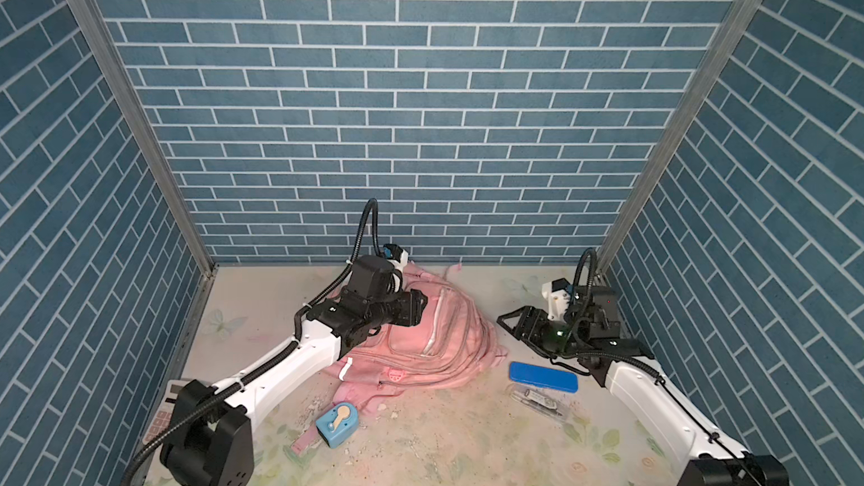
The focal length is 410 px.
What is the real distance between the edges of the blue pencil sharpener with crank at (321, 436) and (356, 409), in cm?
8.8
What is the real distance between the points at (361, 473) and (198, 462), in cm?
45.6
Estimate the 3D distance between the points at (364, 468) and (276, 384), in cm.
43.8
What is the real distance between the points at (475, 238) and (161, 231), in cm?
83.6
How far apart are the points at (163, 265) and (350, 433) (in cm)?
64.3
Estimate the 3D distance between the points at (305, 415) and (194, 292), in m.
0.558
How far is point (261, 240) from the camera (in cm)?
120.9
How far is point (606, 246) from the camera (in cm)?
122.0
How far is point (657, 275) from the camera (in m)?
1.021
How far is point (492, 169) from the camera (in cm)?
102.6
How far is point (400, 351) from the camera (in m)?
0.961
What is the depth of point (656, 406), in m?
0.515
